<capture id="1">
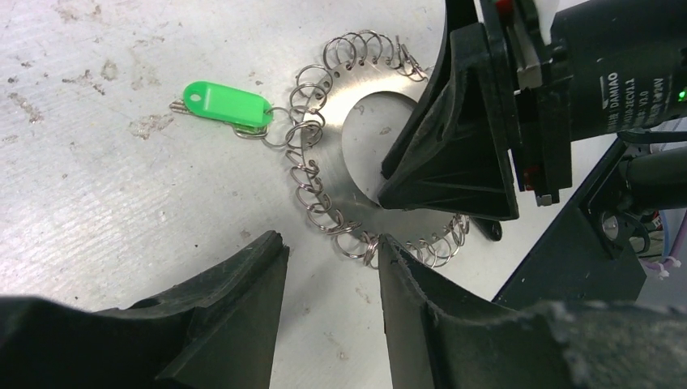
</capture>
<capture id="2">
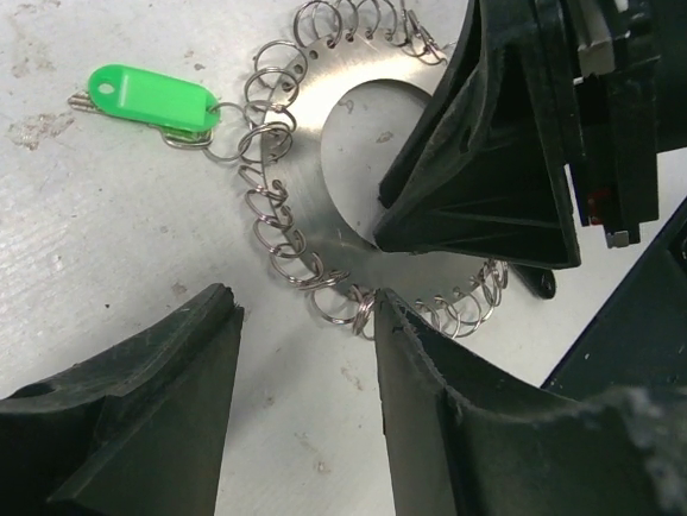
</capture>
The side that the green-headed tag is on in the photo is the left.
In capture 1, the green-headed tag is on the left.
